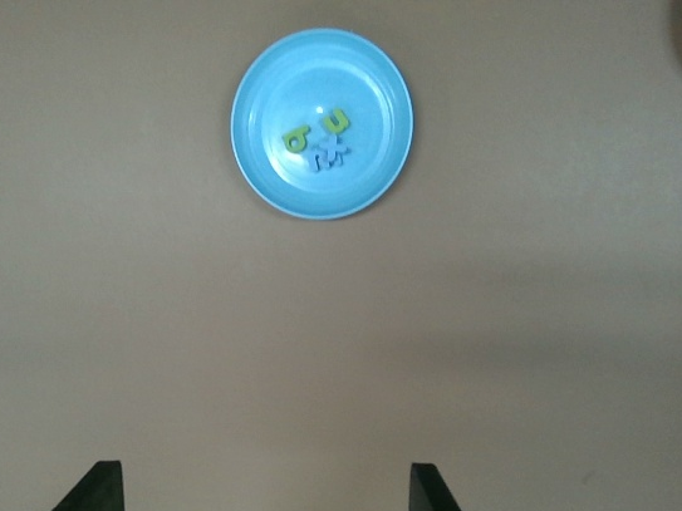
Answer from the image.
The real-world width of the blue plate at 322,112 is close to 198 mm.
